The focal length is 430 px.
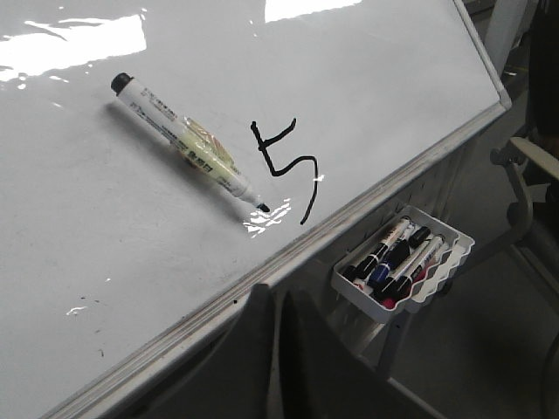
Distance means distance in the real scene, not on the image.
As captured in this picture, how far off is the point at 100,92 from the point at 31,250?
10.4 cm

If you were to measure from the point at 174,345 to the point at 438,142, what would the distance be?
1.205 ft

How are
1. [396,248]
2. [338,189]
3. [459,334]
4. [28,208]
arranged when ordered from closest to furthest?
[28,208] < [338,189] < [396,248] < [459,334]

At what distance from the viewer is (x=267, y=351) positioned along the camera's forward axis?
0.262 feet

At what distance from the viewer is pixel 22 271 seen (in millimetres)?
226

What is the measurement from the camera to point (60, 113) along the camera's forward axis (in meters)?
0.256

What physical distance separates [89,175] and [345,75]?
0.866 feet

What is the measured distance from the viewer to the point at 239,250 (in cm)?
30.5

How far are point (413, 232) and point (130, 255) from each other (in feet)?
1.455

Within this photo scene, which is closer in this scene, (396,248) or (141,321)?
(141,321)

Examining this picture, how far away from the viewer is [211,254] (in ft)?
0.956

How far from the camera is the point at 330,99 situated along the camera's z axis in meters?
0.402

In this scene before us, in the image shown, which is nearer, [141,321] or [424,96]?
[141,321]

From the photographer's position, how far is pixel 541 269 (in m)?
1.075

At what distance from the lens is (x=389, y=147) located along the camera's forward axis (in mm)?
439

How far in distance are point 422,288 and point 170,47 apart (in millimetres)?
431

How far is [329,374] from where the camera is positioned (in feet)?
0.239

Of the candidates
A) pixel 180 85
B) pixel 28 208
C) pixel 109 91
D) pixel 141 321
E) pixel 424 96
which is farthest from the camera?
pixel 424 96

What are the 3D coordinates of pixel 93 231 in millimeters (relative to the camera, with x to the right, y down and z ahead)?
(-108, 23, 251)

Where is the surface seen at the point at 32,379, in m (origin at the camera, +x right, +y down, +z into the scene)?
(-0.124, 0.094, 0.218)

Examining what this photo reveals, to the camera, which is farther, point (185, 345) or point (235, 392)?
point (185, 345)

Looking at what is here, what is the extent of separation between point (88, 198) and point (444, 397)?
119.4 cm

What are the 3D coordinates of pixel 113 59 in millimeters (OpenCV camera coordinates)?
(-109, -86, 283)
